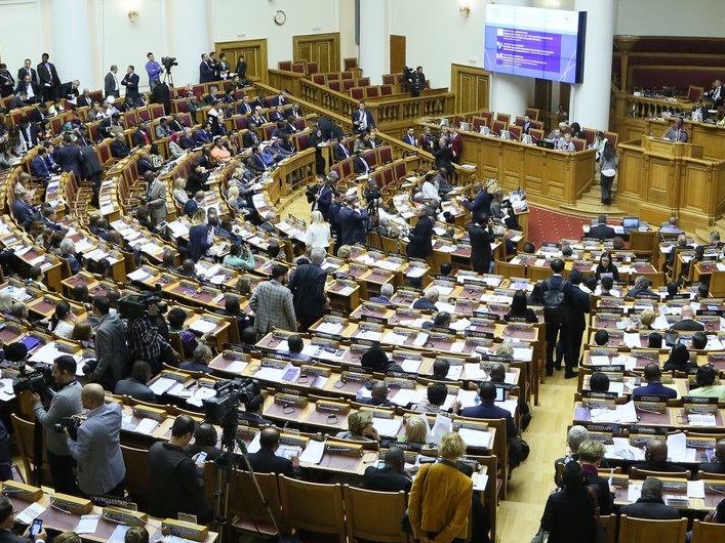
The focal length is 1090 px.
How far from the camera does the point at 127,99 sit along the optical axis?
82.4 ft

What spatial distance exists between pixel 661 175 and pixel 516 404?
12936 mm

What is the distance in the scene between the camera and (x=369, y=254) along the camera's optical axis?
1573cm

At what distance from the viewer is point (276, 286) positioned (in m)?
12.1

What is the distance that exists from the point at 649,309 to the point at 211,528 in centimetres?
664

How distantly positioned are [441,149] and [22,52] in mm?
10278

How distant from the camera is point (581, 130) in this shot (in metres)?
24.0

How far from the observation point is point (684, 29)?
28.5m

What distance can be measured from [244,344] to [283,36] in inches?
818

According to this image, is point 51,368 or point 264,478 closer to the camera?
point 264,478

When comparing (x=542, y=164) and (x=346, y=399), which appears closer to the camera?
(x=346, y=399)

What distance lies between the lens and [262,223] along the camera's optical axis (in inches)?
698

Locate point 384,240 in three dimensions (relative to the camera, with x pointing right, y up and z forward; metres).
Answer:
(0.38, 0.53, 18.42)

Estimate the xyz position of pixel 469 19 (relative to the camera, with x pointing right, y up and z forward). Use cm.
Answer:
(288, 677, 2914)

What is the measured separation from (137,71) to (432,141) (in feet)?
26.6

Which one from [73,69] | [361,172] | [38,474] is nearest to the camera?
[38,474]

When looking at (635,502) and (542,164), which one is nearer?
(635,502)

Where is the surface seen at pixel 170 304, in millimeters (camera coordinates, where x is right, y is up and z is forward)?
(-2167, -379, 12606)

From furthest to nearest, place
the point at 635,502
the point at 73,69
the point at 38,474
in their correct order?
1. the point at 73,69
2. the point at 38,474
3. the point at 635,502

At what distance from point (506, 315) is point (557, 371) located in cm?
113

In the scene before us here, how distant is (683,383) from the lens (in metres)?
10.7

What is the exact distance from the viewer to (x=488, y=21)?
87.2ft

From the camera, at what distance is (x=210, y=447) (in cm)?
815
